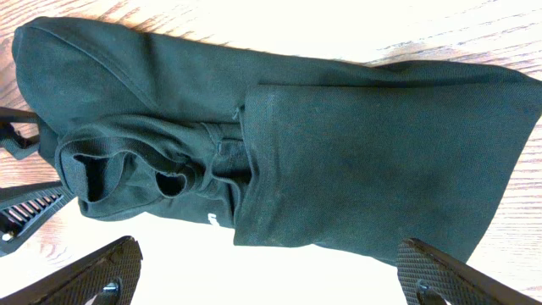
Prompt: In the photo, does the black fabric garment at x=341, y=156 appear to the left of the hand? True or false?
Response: False.

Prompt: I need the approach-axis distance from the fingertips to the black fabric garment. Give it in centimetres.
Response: 11

